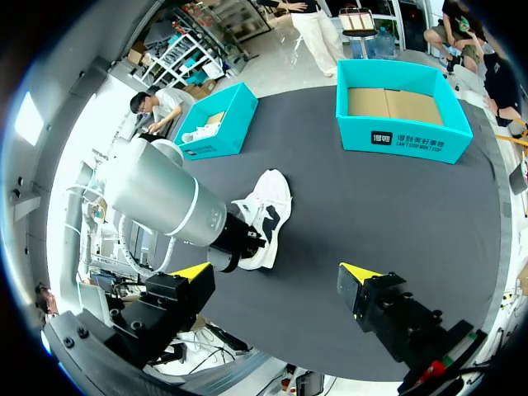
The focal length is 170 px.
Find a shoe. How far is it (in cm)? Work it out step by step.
Location: (266, 208)
Endpoints: (260, 177), (268, 267)
Size in the image = √((268 - 260)² + (267 - 177)²) = 90 px
True size ≈ 26.2 cm
Distance from the camera = focal length · true size / size in the image = 170 · 26.2 / 90 = 49.5 cm
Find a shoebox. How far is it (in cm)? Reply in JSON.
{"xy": [235, 101], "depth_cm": 58.5}
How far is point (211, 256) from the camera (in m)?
0.328
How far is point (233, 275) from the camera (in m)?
0.515
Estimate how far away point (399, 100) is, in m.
0.409
